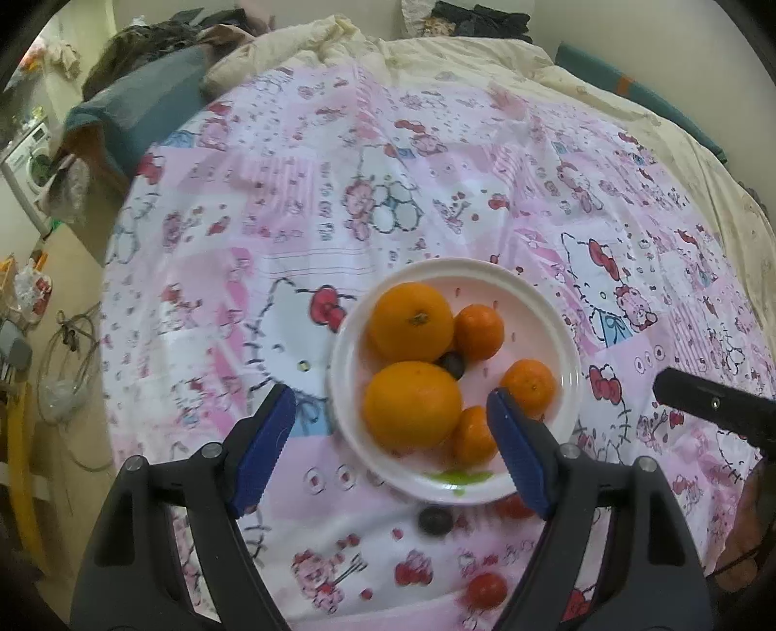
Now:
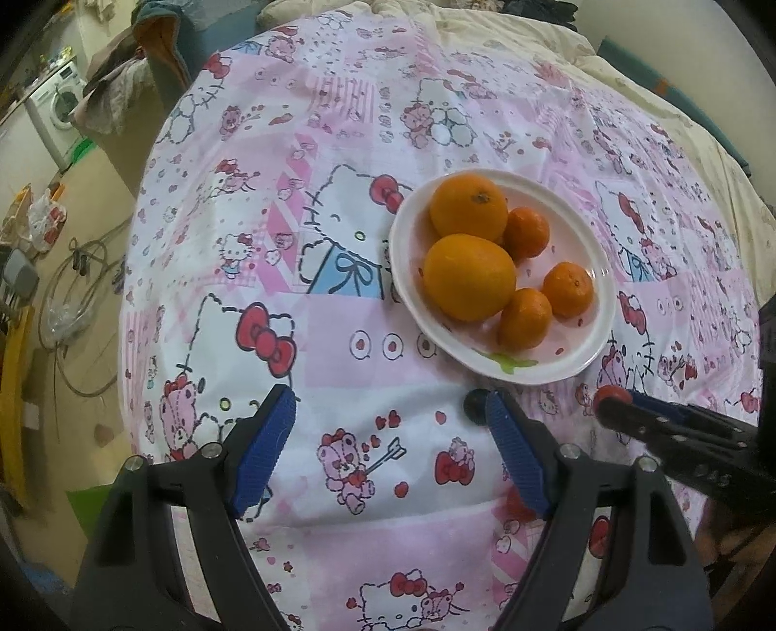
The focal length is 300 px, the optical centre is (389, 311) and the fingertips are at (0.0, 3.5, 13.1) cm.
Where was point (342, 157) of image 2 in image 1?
[281, 268]
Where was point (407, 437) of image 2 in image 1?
[367, 552]
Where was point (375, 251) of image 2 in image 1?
[320, 381]
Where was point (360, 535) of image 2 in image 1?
[337, 626]
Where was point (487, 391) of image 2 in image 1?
[441, 507]
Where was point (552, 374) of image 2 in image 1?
[508, 487]
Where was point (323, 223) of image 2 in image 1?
[267, 357]
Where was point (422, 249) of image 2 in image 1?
[367, 372]
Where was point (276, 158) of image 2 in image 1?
[215, 282]
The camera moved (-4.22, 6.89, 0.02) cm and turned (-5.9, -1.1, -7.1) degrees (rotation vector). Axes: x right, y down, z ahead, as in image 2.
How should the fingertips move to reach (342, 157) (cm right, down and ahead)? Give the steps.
Same point in image 1: (281, 268)
Lens distortion: too large to triangulate
Depth ~ 25.4 cm
Right of the camera ~ -4.5 cm
Down from the camera ~ -14.6 cm
Offset = (right, down, depth) - fingertips = (-4.5, -14.6, 25.4) - (0.0, 3.5, 13.1) = (-4.5, -18.1, 12.3) cm
Between the fingers? no
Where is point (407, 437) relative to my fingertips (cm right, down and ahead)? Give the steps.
Same point in image 1: (367, 552)
Lens distortion: too large to triangulate
Depth ~ 17.1 cm
Right of the camera ~ 1.1 cm
Down from the camera ~ 7.7 cm
Offset = (right, down, depth) - fingertips = (1.1, 7.7, 17.1) - (0.0, 3.5, 13.1) = (1.1, 4.2, 4.0) cm
Between the fingers? no
